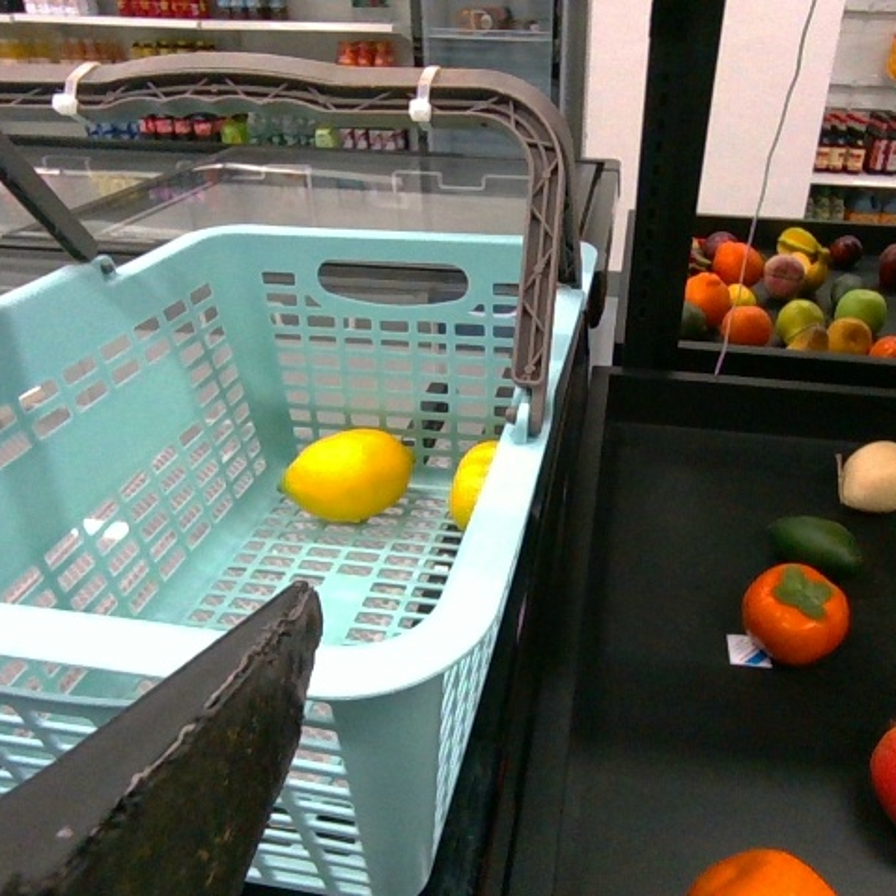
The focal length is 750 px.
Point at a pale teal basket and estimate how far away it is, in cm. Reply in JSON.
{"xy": [66, 633], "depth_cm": 18.7}
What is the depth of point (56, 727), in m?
0.238
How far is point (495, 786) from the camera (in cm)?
39.4
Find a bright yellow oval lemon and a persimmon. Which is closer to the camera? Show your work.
Bright yellow oval lemon: pixel (348, 475), depth ≈ 49.5 cm
Persimmon: pixel (794, 615), depth ≈ 61.4 cm
Comparison: 49.5 < 61.4
Answer: bright yellow oval lemon
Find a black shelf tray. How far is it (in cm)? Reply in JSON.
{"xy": [663, 745], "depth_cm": 56.6}
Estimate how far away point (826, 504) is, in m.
0.839
